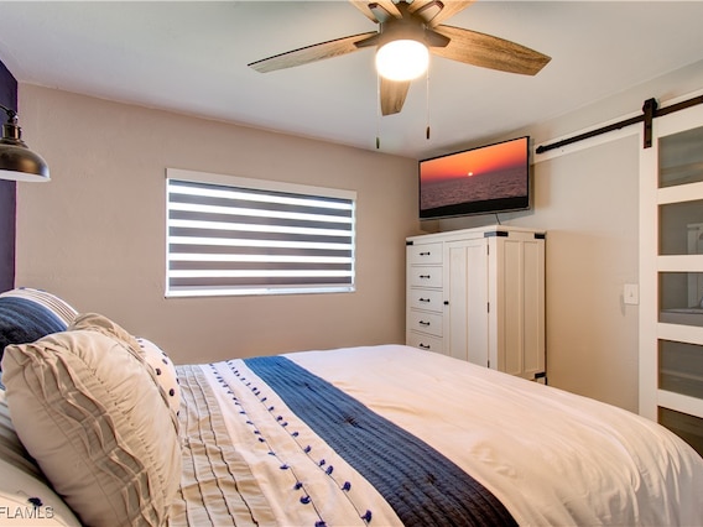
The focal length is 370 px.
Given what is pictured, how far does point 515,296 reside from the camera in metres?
2.78

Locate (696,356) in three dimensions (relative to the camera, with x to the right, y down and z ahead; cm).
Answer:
(196, 53, 204)

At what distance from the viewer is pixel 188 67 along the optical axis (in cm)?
220

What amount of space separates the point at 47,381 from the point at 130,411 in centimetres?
16

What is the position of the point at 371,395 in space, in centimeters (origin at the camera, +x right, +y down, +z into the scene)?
(9, 54, 152)

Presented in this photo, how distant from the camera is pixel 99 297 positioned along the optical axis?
8.60 ft

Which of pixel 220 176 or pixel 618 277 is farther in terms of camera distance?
pixel 220 176

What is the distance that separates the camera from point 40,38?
6.46ft

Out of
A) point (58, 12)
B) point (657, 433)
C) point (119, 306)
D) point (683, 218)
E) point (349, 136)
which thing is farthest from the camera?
point (349, 136)

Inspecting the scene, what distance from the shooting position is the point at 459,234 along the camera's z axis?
3.03 meters

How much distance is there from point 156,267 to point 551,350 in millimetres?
3070

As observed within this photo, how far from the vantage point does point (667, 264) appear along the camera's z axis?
216 cm

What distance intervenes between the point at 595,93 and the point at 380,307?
240 centimetres

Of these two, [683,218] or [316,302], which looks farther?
[316,302]

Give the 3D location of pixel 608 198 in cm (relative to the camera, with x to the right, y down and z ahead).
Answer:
(176, -45, 249)

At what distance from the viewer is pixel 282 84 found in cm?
239

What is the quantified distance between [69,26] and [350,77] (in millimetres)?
1428

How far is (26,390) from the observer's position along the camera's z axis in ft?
2.19

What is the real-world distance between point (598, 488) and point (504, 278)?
192 cm

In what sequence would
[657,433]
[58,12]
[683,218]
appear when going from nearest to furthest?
[657,433]
[58,12]
[683,218]

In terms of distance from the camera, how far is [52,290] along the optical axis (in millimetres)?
2497

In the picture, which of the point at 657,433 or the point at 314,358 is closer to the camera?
the point at 657,433

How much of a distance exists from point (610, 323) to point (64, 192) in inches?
148
